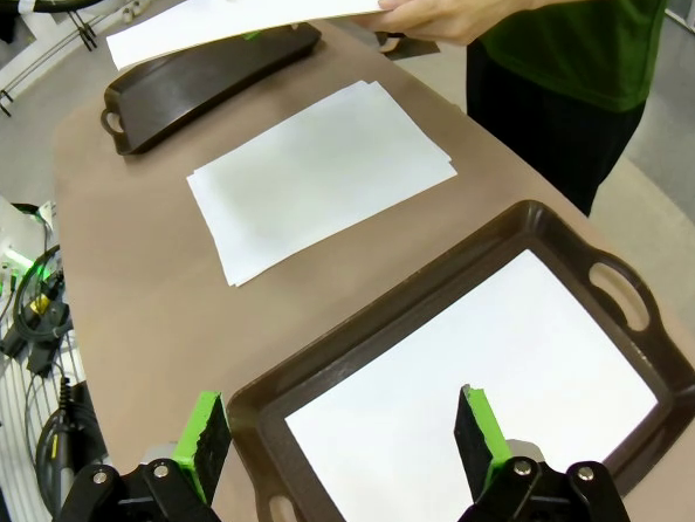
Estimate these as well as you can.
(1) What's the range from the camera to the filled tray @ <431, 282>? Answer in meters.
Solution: 0.402 m
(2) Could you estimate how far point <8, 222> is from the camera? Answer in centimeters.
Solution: 67.0 cm
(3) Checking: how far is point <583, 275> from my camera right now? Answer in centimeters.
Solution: 37.9 cm
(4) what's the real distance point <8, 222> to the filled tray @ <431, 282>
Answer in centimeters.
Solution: 82.8 cm
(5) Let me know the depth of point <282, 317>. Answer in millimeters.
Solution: 435 mm
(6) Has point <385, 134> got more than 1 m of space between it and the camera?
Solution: No
